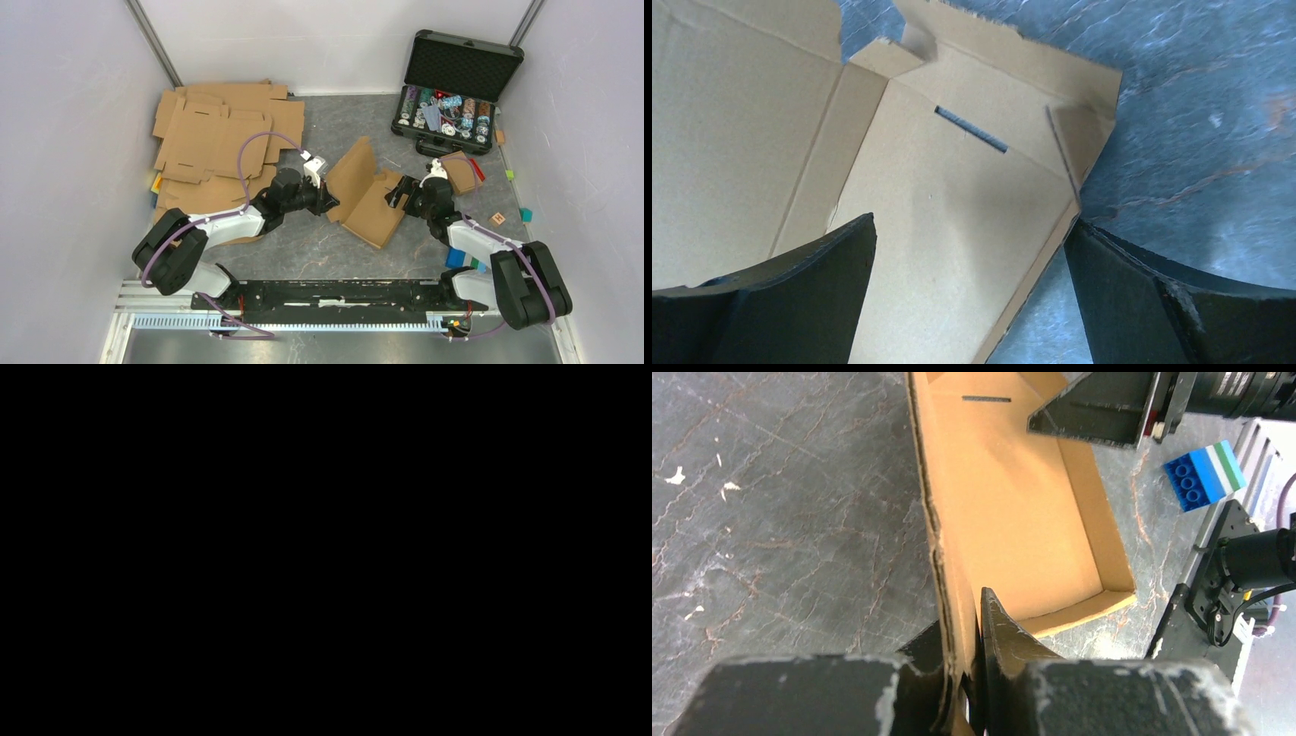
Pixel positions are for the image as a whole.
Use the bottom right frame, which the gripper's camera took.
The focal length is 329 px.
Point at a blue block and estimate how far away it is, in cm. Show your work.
Location: (1200, 477)
Edge pixels: (1182, 456), (1206, 504)
Span in pixels = √((1206 − 1182)² + (504 − 456)²) = 54 px
Physical span ≈ 6.4 cm
Distance from the camera = focal length × physical span ÷ span in pixels = 329 × 6.4 ÷ 54 = 39.0 cm
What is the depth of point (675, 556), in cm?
17.5
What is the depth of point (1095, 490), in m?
0.285
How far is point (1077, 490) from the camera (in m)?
0.290
